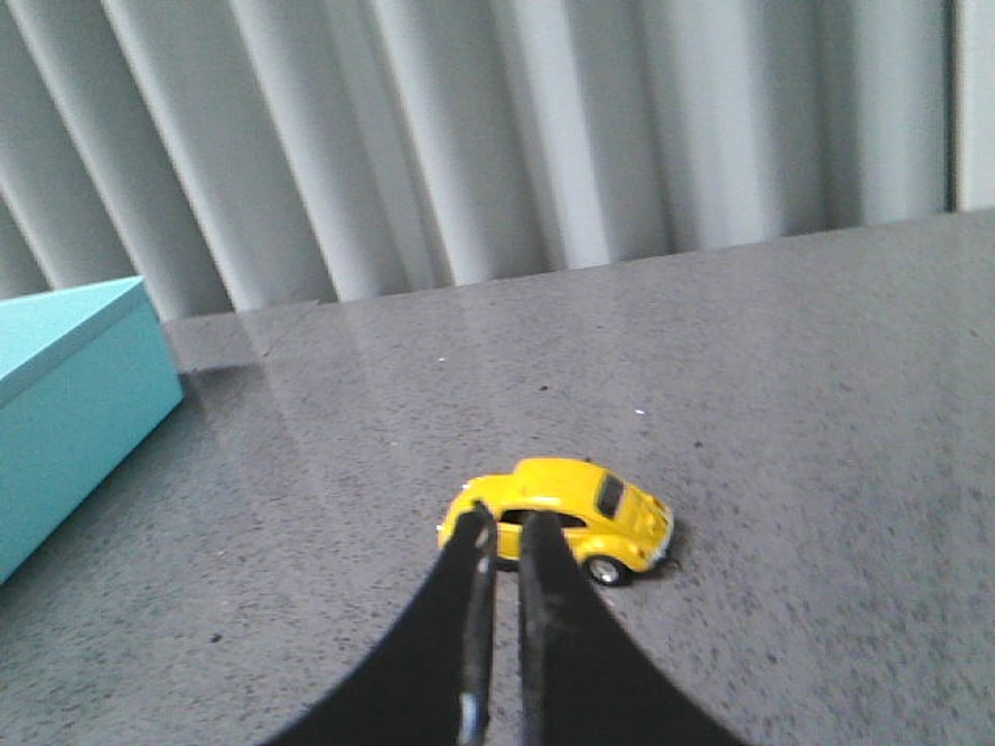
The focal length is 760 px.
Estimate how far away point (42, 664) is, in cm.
37.0
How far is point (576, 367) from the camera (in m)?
0.513
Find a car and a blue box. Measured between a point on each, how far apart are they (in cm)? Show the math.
Car: pixel (616, 527), depth ≈ 32.4 cm
Blue box: pixel (87, 373), depth ≈ 51.3 cm
Difference in the image plane ≈ 33.1 cm
Depth difference = 51.3 - 32.4 = 18.9 cm
Distance = √(difference in the image plane² + depth difference²) = √(33.1² + 18.9²) = 38.1 cm
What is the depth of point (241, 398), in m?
0.594
